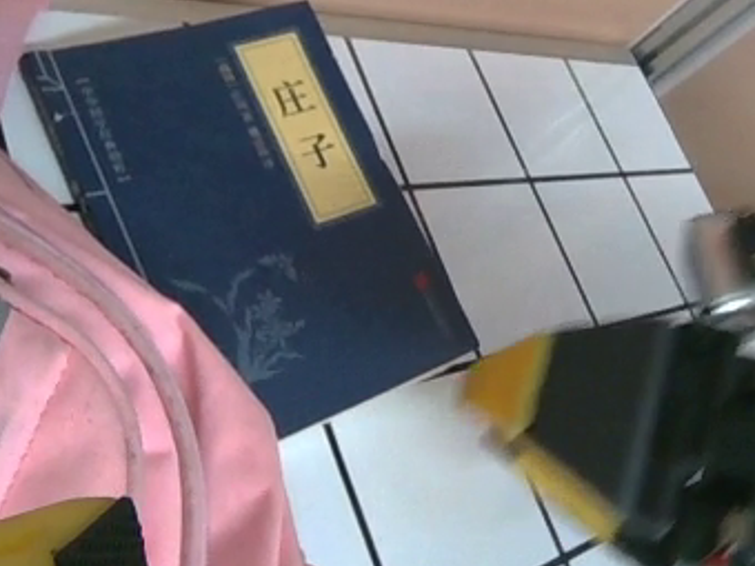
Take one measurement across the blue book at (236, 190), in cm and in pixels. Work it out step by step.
Actual size ≈ 18.2 cm
Opposite edges: (157, 33), (346, 408)
Size in pixels = √((346 - 157)² + (408 - 33)²) = 420 px
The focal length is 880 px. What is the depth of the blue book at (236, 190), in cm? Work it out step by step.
Depth = focal length · actual size / size in pixels = 880 · 18.2 / 420 = 38.1 cm
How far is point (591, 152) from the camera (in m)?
0.598
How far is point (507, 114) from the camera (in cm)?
55.9
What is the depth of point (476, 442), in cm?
41.3
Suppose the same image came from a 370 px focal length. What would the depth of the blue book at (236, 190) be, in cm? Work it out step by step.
Depth = focal length · actual size / size in pixels = 370 · 18.2 / 420 = 16.0 cm
